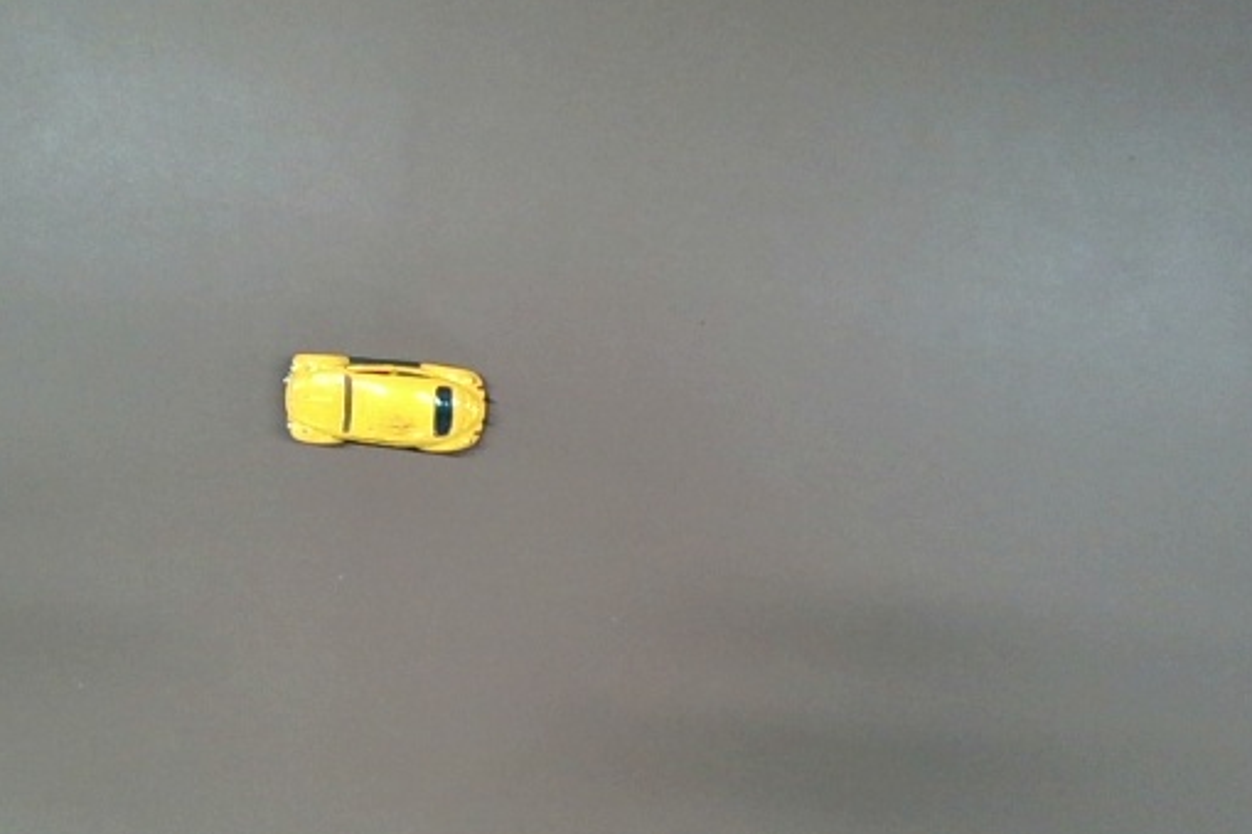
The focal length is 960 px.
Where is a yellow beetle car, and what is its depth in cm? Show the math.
Position in the image: (343, 399)
Edges: (287, 396), (486, 411)
Size in the image = √((486 − 287)² + (411 − 396)²) = 200 px
Actual size ≈ 10.4 cm
Depth = focal length × actual size ÷ size in the image = 960 × 10.4 ÷ 200 = 49.9 cm
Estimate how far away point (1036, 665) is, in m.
0.544
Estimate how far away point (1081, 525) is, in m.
0.527
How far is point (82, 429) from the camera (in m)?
0.527
